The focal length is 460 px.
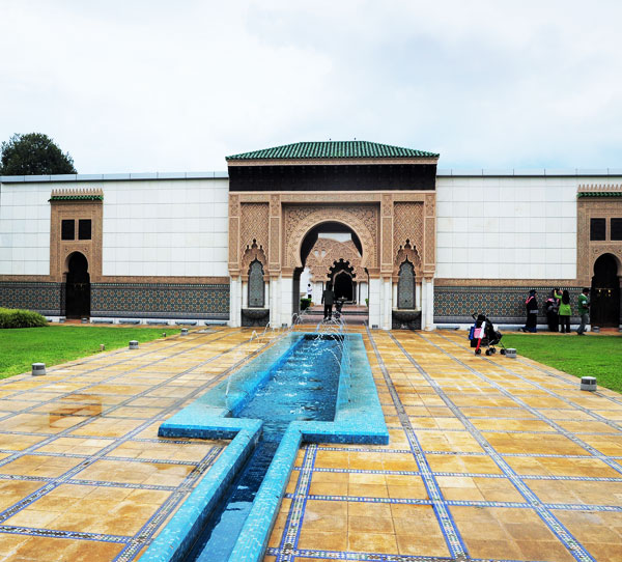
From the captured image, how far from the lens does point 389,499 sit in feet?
7.75

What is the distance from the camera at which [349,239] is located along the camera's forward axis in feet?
76.0

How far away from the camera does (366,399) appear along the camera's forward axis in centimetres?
412

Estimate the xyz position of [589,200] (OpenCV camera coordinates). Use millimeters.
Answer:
(6901, -1992, 11320)

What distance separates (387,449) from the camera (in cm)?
309

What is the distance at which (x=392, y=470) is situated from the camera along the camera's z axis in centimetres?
275

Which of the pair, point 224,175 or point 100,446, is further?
point 224,175

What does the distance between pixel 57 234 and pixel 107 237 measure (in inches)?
56.1

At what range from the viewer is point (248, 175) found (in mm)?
11867

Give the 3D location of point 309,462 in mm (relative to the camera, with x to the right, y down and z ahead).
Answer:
(-10, 1146, 2875)

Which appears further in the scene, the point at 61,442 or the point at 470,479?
the point at 61,442

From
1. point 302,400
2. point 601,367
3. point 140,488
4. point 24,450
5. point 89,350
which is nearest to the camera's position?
point 140,488

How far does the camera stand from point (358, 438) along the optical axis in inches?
127

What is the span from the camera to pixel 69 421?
3613 millimetres

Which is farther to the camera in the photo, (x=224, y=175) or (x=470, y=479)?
(x=224, y=175)

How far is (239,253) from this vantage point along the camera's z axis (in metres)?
11.9

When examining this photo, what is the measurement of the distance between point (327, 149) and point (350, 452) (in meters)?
10.3

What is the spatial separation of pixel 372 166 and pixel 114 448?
9708 mm

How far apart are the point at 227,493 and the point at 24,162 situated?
25373 mm

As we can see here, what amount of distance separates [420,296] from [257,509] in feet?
32.9

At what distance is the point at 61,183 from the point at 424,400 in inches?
473

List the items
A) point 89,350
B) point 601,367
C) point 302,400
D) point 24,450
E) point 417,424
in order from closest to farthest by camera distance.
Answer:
point 24,450, point 417,424, point 302,400, point 601,367, point 89,350

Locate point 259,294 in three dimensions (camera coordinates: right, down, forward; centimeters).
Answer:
(-135, 37, 1199)
